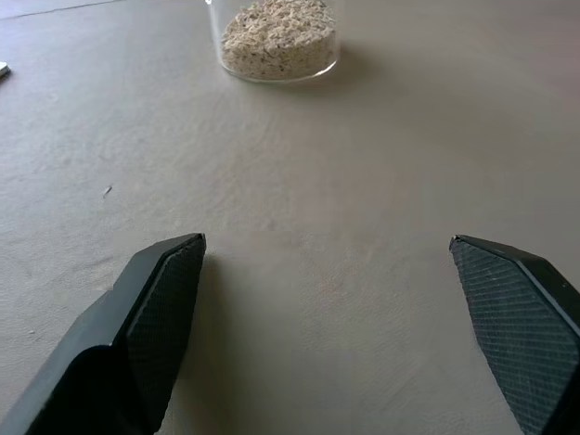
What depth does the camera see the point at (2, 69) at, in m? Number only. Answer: 0.166
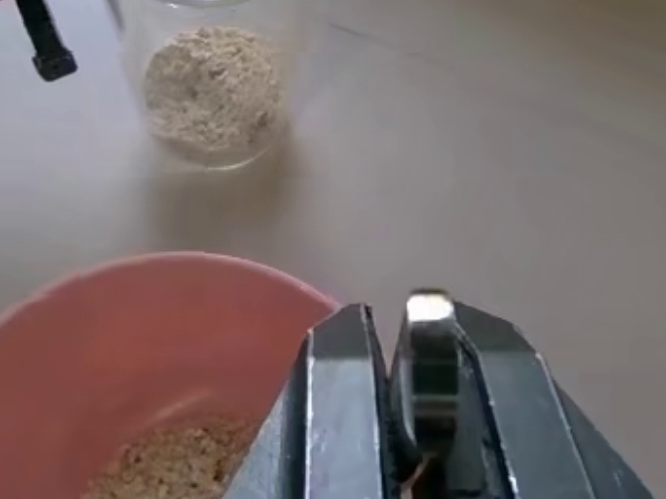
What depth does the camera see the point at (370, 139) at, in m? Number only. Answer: 0.326
